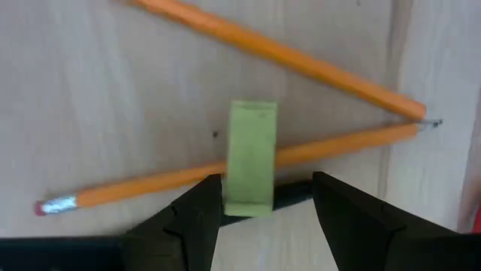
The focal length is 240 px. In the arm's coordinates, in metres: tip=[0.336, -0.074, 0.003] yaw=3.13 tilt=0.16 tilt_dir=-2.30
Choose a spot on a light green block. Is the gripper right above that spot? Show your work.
Light green block: pixel (250, 154)
Where the gripper would land: (264, 180)
Offset right in the image ~ -0.007 m
Offset up in the image ~ 0.013 m
Image right, in the arm's axes = (cos(yaw), sin(yaw)) = (cos(3.13), sin(3.13)) = (-1.000, 0.012)
Image up, in the arm's axes = (-sin(yaw), cos(yaw)) = (-0.012, -1.000)
Move = offset right * image right + offset up * image up = -0.007 * (-1.000, 0.012) + 0.013 * (-0.012, -1.000) = (0.007, -0.013) m
Target = tip + move = (0.336, -0.074) + (0.007, -0.013) = (0.343, -0.087) m
Distance to move = sqrt(0.007**2 + (-0.013)**2) = 0.015 m
Lined up (within 0.02 m)? 0.015 < 0.02, so yes
